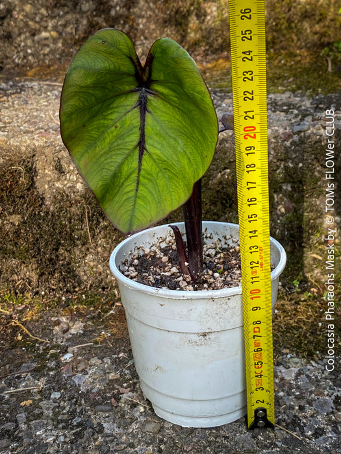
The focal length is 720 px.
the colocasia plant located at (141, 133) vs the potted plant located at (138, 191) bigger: the potted plant
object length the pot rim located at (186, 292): 108 mm
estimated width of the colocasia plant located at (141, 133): 99 mm
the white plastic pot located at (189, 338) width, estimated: 135 mm
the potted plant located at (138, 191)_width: 98 mm
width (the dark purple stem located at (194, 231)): 11 mm
